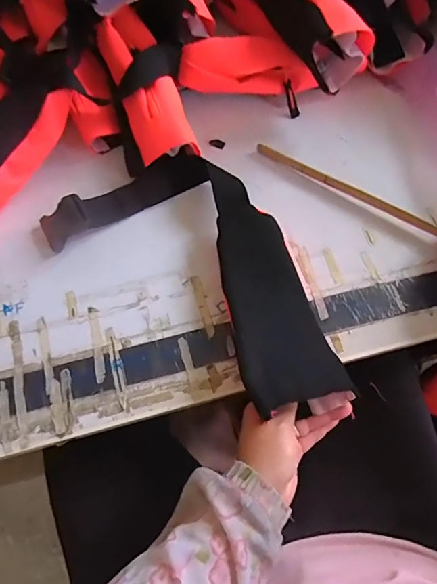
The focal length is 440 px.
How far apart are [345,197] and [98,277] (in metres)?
0.302

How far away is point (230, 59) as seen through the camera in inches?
20.75

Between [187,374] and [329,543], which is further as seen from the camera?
[187,374]

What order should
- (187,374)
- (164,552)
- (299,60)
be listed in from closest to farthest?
(164,552) < (187,374) < (299,60)

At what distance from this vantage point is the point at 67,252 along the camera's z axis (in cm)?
49.2

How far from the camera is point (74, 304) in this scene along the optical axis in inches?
18.66

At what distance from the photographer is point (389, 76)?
574 mm

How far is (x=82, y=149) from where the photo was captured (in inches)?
21.23

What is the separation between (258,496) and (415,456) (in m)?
0.215

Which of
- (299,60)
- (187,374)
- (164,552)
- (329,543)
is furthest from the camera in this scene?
(299,60)

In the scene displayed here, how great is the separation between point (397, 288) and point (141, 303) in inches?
11.01

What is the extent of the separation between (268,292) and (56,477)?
1.019ft

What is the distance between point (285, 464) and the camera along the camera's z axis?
377 millimetres

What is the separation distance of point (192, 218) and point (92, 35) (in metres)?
0.270

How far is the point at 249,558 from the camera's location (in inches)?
13.20

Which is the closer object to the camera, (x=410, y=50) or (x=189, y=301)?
(x=189, y=301)

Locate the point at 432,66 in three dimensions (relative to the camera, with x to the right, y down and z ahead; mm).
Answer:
(268, -281, 547)

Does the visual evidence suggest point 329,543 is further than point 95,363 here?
No

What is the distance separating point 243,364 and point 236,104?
348 mm

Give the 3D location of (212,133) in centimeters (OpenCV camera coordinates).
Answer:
(-0.7, -20.0, 55.4)

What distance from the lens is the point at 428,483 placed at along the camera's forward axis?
46.1cm

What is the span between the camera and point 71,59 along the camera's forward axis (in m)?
0.547

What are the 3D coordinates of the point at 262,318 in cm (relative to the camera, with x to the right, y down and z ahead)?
(4.3, 2.6, 43.3)
